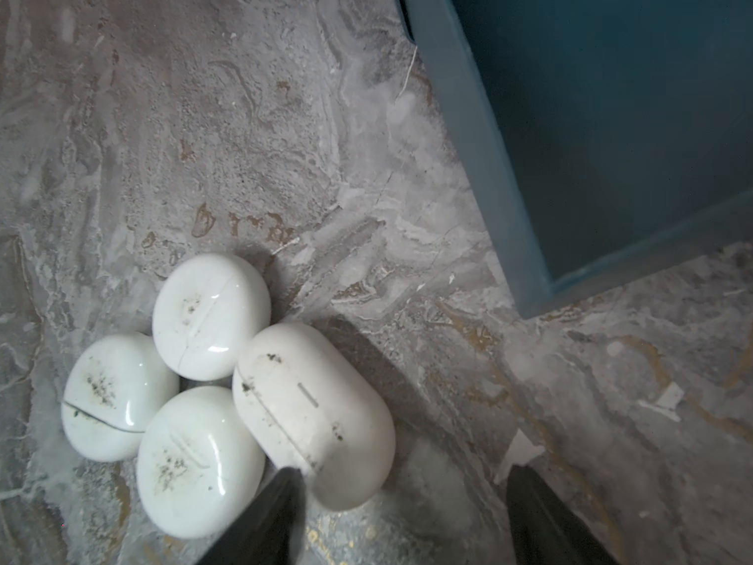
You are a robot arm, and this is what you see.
The object referred to as the oblong case is roughly 6.4 cm long.
